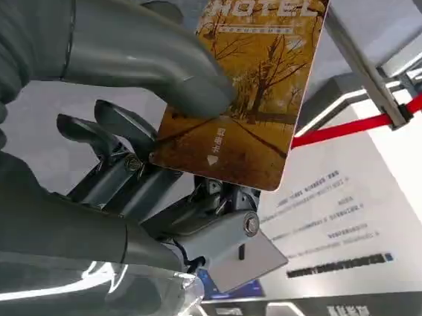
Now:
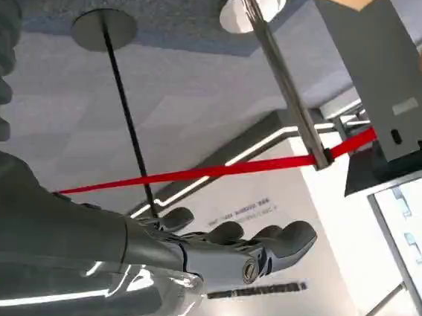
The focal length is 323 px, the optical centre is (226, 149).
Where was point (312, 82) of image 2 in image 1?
[370, 39]
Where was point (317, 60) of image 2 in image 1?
[374, 13]
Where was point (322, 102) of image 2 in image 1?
[383, 60]
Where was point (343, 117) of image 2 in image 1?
[410, 72]
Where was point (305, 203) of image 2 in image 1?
[380, 170]
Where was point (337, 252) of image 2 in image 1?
out of view
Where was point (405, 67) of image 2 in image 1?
out of view
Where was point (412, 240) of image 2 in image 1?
out of view
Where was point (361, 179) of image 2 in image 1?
out of view
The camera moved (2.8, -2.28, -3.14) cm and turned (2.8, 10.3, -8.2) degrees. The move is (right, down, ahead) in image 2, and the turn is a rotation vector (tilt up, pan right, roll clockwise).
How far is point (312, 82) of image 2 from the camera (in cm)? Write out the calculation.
Same point in image 1: (370, 39)
Lens distortion: small
With the camera's turn undone = (370, 39) rotated by (-2.8, -10.3, 8.2) degrees = (315, 79)
Parallax in x = 315 - 312 = 3 px, too small to triangulate
Estimated depth ≈ 264.9 cm
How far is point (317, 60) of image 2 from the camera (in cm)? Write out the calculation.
Same point in image 1: (374, 13)
Lens distortion: small
With the camera's turn undone = (374, 13) rotated by (-2.8, -10.3, 8.2) degrees = (322, 56)
Parallax in x = 322 - 317 = 5 px, too small to triangulate
Estimated depth ≈ 228.7 cm
